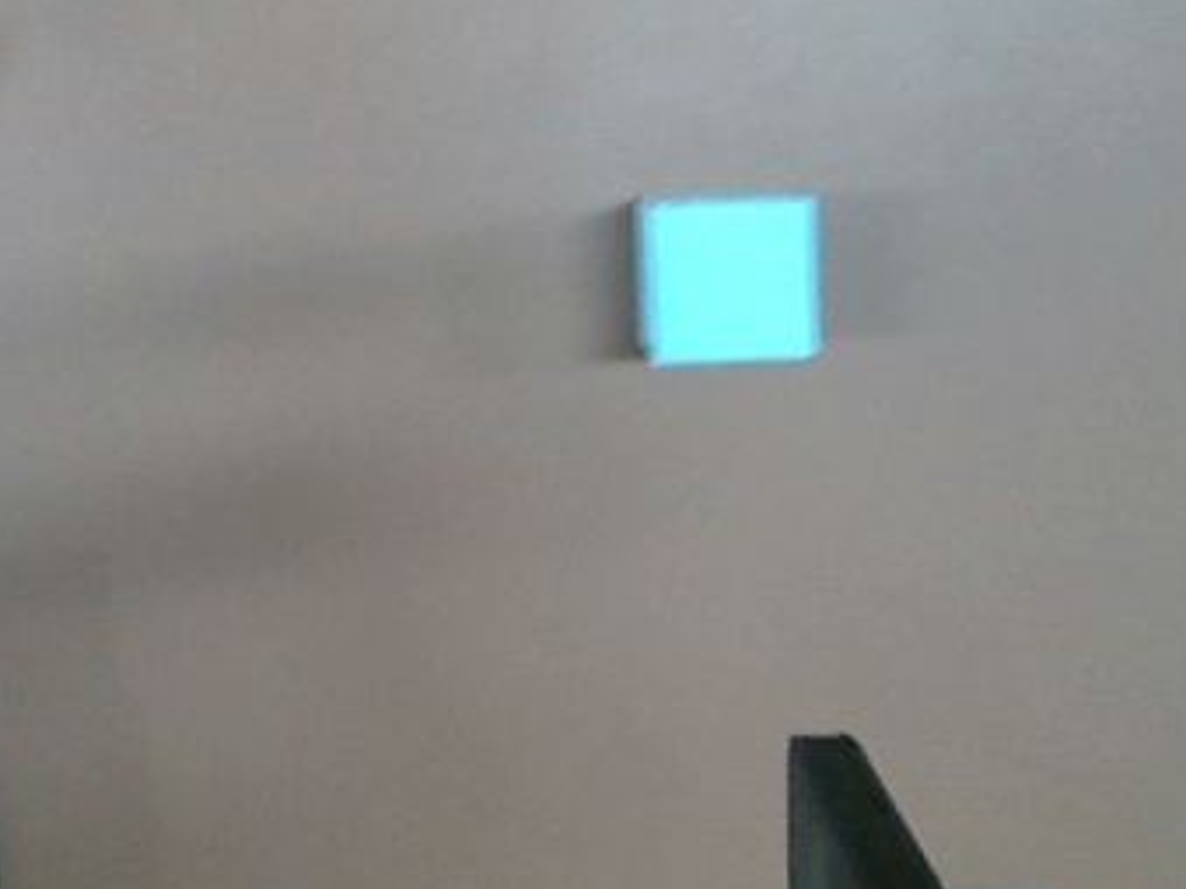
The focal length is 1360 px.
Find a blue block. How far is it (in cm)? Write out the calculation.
Pixel: (729, 267)
Edge pixels: (641, 280), (816, 280)
Size in pixels = 816 - 641 = 175 px
Physical size ≈ 6.4 cm
Depth = focal length × physical size / size in pixels = 1360 × 6.4 / 175 = 49.7 cm
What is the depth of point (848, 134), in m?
0.550
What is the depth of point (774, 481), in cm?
56.6
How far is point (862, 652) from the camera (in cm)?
57.1
